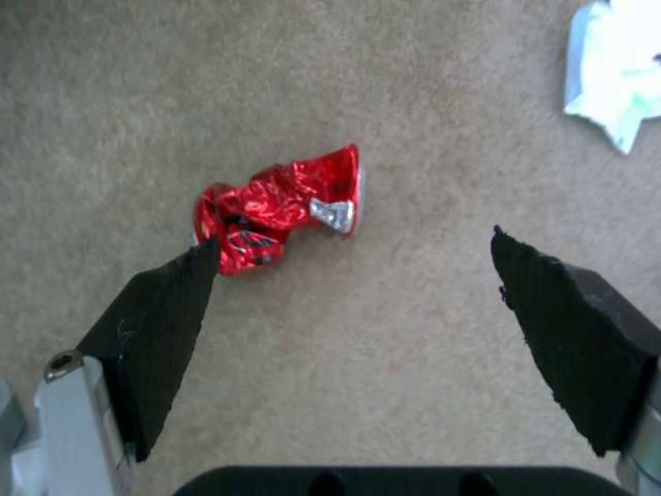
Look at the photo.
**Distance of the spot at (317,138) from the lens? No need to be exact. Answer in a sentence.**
It's roughly 294 mm from the lens.

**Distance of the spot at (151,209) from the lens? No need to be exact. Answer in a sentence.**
It's roughly 285 mm from the lens.

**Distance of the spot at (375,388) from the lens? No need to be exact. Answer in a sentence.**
It's roughly 258 mm from the lens.

